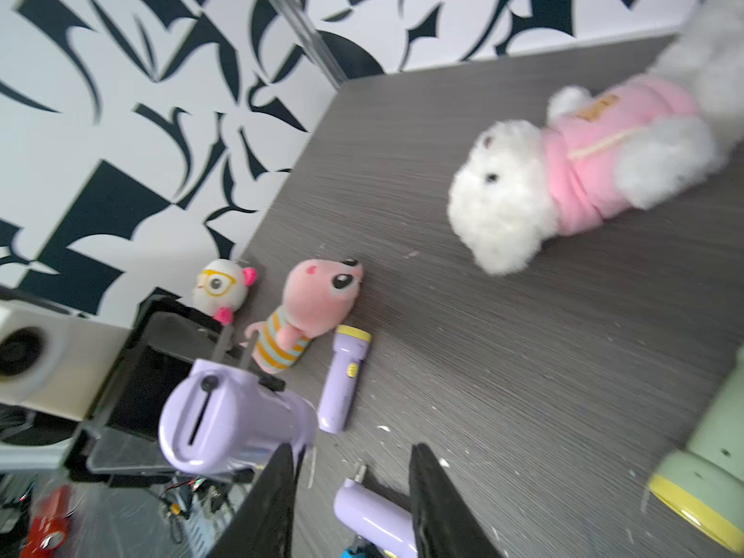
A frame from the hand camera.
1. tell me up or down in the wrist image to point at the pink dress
Up.
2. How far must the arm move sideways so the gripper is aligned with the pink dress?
18.9 cm right.
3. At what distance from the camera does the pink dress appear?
26.8 cm.
